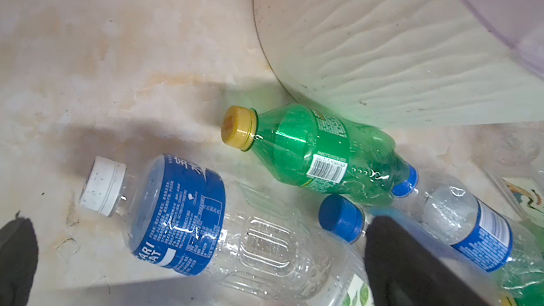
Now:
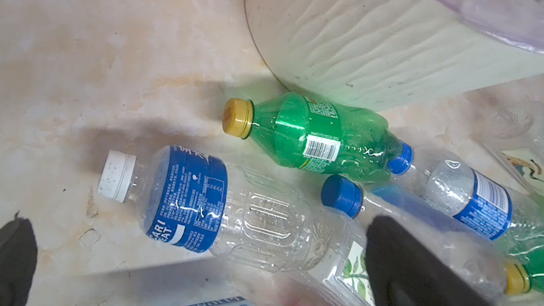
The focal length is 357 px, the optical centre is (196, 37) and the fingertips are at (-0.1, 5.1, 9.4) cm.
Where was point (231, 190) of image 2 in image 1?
[229, 211]
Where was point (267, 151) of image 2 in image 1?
[265, 164]
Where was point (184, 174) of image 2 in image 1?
[179, 192]
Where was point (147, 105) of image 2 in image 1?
[141, 104]
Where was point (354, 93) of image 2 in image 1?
[366, 111]
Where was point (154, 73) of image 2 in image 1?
[150, 68]
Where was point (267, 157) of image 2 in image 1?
[265, 170]
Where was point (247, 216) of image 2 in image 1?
[244, 241]
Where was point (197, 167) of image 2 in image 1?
[193, 184]
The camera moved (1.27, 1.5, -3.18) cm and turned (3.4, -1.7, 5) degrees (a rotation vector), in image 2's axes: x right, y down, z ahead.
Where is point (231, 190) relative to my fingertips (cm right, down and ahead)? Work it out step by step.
Match in image 1: (229, 211)
Lens distortion: small
Corrected for the turn = (229, 211) rotated by (-3.4, 1.7, -5) degrees = (257, 235)
Disparity in y = 235 - 190 = 45 px
Pixels from centre = 235 - 37 = 198 px
Depth = (focal length * move down - pixels from centre * move ahead) / disparity = (357 * 1.5 - 198 * (-3.18)) / 45 = (535.5 - (-629.64)) / 45 = 1165.14 / 45 = 25.9 cm
Right of the camera ~ 2.5 cm
Down from the camera ~ 10.4 cm
From the fingertips = (right, down, depth) - fingertips = (2.5, 10.4, 25.9) - (-0.1, 5.1, 9.4) = (2.6, 5.3, 16.5) cm
Would closing now pinch that exact spot? no
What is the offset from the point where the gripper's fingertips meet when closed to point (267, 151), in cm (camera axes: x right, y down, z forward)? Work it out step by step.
Match in image 1: (265, 164)
Lens distortion: small
Corrected for the turn = (265, 164) rotated by (-3.4, 1.7, -5) degrees = (290, 182)
Disparity in y = 182 - 151 = 31 px
Pixels from centre = 182 - 37 = 145 px
Depth = (focal length * move down - pixels from centre * move ahead) / disparity = (357 * 1.5 - 145 * (-3.18)) / 31 = (535.5 - (-461.1)) / 31 = 996.6 / 31 = 32.1 cm
Right of the camera ~ 6.4 cm
Down from the camera ~ 9.7 cm
From the fingertips = (right, down, depth) - fingertips = (6.4, 9.7, 32.1) - (-0.1, 5.1, 9.4) = (6.5, 4.6, 22.7) cm
Would closing now pinch that exact spot? no
